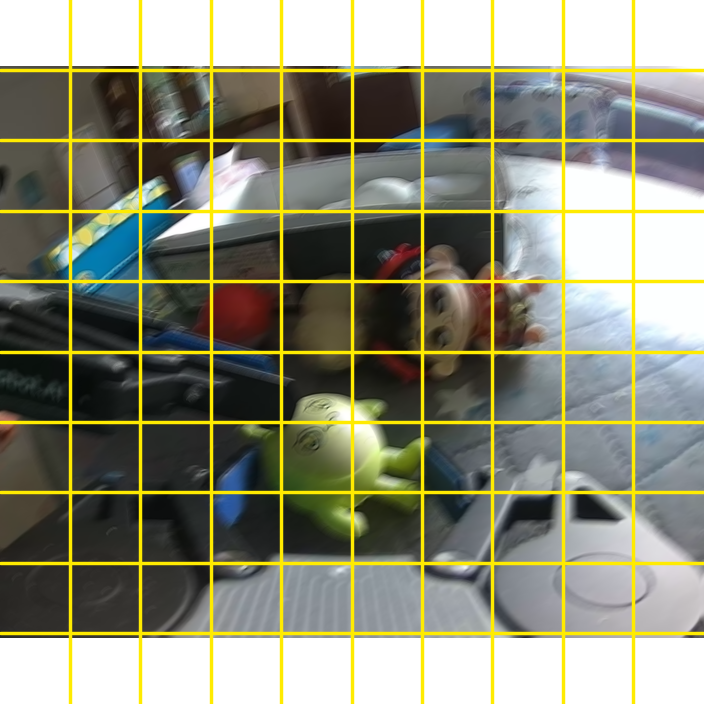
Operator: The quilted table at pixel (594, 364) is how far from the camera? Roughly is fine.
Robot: I'd say 19 cm.
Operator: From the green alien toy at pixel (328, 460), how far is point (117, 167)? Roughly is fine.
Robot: Around 524 cm, point to point.
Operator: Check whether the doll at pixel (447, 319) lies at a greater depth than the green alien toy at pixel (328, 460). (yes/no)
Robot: Yes.
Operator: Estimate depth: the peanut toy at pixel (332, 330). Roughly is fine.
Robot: Depth: 20 cm.
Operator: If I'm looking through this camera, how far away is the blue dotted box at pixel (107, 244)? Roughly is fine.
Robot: 46 cm.
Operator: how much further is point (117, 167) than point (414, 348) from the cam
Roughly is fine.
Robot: It's 351 cm deeper.
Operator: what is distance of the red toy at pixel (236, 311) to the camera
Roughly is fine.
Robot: 23 cm from the camera.
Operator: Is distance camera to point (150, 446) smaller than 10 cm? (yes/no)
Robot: No.
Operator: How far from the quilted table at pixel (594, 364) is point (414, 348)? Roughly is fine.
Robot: I get 11 cm.
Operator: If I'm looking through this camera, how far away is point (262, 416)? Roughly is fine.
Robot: Maybe 13 cm.
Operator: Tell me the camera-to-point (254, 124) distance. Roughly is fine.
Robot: Around 208 cm.
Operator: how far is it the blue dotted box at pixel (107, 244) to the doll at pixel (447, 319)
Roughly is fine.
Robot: Looks like 51 cm.
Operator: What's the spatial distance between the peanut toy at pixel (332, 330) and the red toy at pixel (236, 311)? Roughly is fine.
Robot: 7 cm
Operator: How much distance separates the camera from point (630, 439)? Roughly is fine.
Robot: Its depth is about 15 cm.
